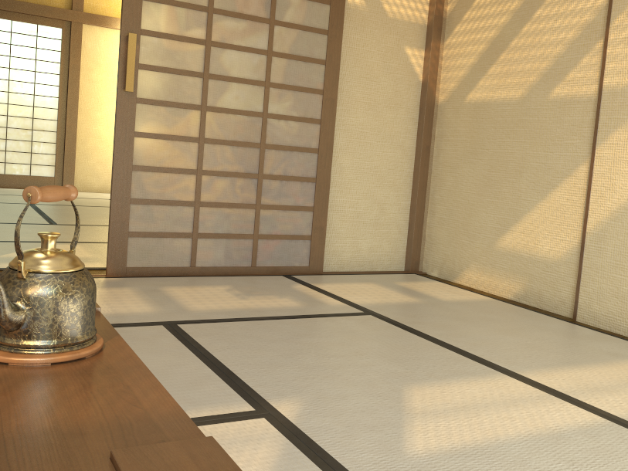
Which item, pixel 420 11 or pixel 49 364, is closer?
pixel 49 364

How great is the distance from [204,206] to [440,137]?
1.71 meters

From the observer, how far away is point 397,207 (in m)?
4.68

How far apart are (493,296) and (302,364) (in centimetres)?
197

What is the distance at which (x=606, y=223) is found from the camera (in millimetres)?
3388

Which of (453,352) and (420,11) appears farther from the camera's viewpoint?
(420,11)

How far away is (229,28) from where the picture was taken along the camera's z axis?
12.7ft

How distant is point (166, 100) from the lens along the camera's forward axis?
12.3 ft

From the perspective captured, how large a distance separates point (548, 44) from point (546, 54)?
6cm

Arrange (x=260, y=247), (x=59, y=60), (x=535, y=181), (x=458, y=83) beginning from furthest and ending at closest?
(x=59, y=60), (x=458, y=83), (x=260, y=247), (x=535, y=181)

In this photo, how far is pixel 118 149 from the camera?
144 inches

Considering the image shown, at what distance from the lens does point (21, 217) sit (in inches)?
45.9

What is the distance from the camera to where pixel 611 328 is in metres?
3.36

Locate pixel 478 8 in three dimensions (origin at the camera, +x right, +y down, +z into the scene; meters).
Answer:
(1.05, -1.45, 4.29)

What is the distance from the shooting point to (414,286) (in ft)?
13.5

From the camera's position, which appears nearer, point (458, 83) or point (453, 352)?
point (453, 352)

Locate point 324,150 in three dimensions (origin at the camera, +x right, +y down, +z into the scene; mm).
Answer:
(68, -530, 4236)

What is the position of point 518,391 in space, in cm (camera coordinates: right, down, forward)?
(69, 53, 230)

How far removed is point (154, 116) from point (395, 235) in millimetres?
1843

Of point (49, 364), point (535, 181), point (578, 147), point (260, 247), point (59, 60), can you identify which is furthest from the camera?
point (59, 60)

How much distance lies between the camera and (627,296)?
3.28 meters

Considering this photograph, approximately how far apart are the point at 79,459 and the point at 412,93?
13.4 feet

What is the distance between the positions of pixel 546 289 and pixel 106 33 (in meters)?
7.48
